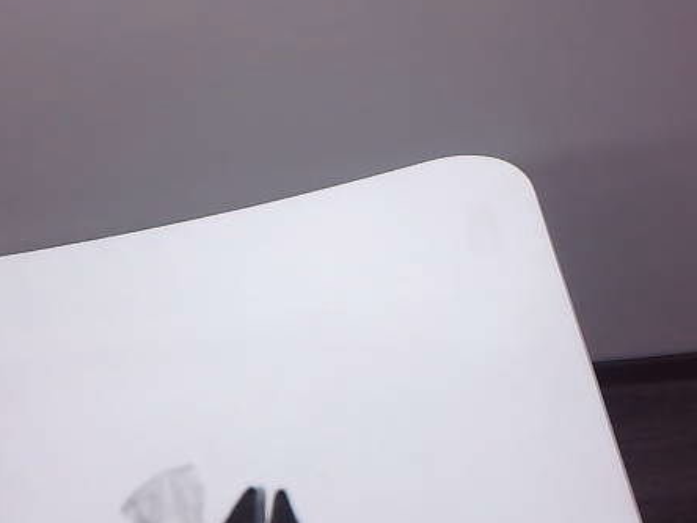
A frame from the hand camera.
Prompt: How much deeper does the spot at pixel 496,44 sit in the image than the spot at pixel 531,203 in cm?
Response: 32.0

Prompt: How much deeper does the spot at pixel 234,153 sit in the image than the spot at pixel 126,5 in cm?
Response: 13.3

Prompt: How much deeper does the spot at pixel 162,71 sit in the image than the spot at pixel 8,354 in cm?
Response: 35.2

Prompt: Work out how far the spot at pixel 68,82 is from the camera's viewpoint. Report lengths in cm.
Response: 79.4

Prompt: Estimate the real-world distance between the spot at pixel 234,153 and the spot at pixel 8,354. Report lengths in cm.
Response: 47.4

